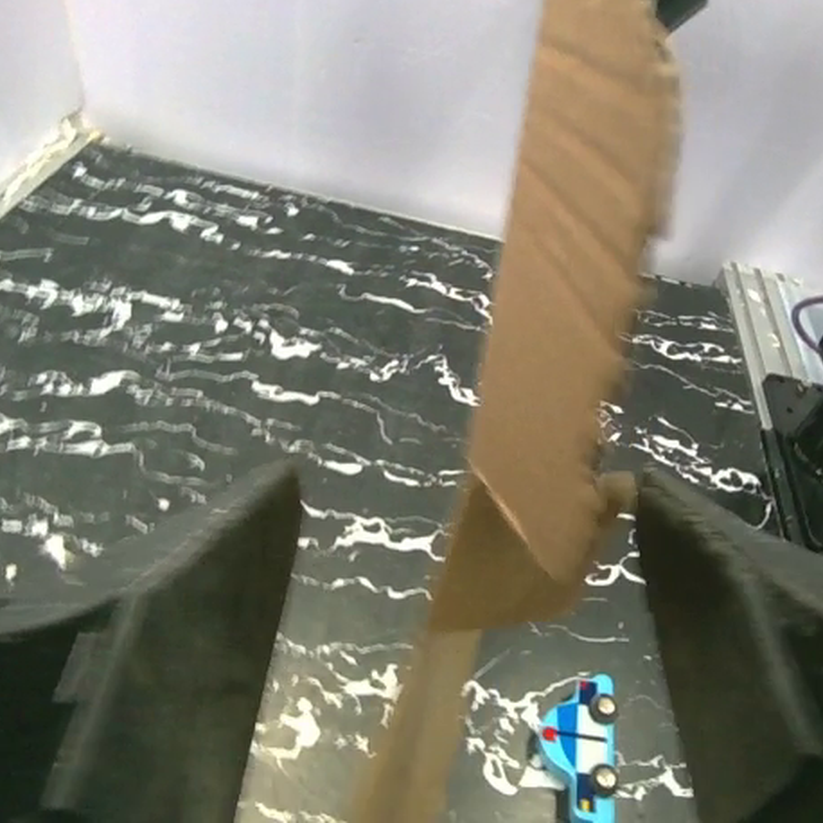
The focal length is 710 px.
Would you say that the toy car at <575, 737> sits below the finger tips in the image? Yes.
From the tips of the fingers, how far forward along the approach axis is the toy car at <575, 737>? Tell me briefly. Something like 2.4 cm.
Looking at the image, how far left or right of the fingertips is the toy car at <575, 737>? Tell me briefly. 5.9 cm right, more or less.
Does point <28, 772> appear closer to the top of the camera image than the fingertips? No.
